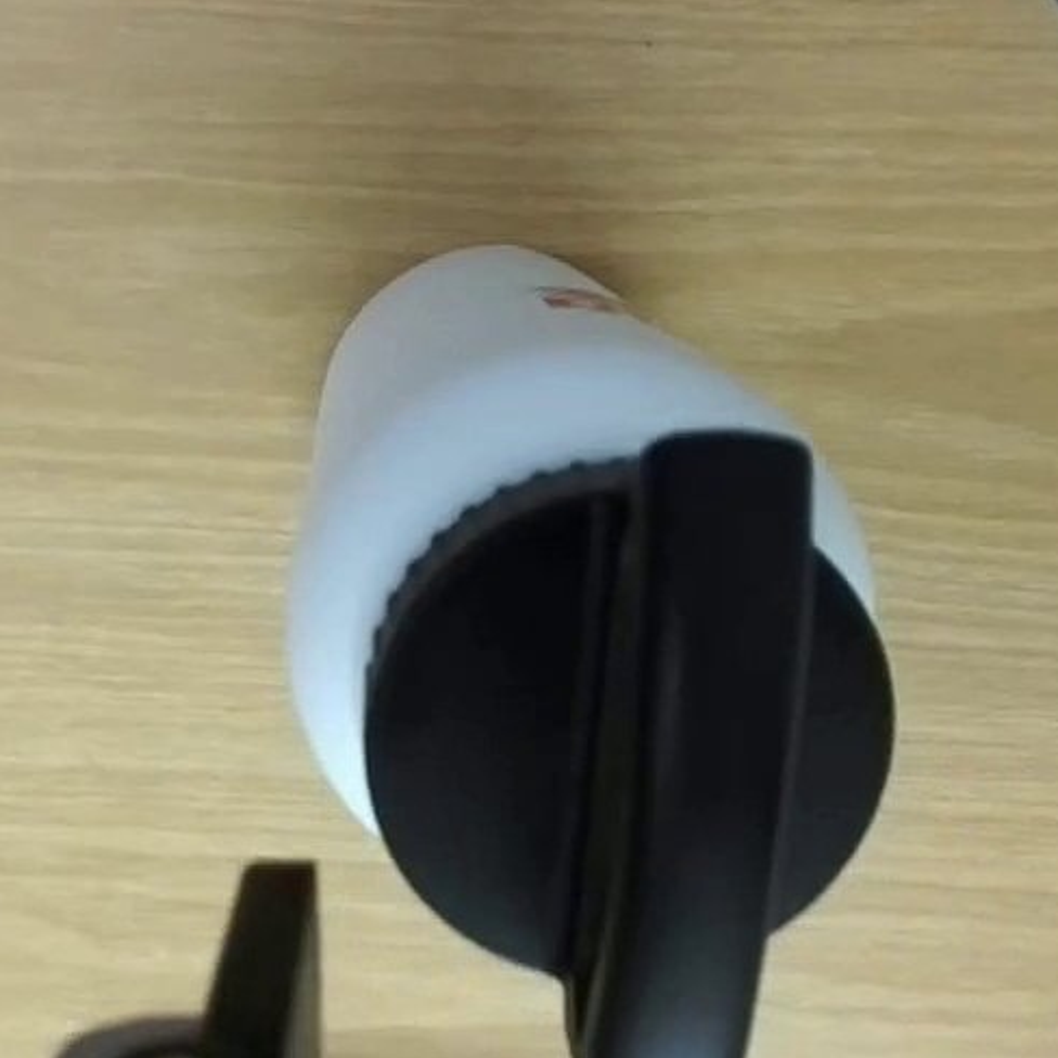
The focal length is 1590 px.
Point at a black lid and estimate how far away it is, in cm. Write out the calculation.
Pixel: (532, 805)
Opposite edges: (531, 479), (747, 1037)
Size in the image = sqrt((747 - 531)^2 + (1037 - 479)^2) = 598 px
Actual size: about 7.2 cm
Depth = focal length * actual size / size in the image = 1590 * 7.2 / 598 = 19.1 cm
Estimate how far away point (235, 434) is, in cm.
42.5
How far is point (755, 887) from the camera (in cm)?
15.9
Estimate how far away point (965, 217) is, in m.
0.416
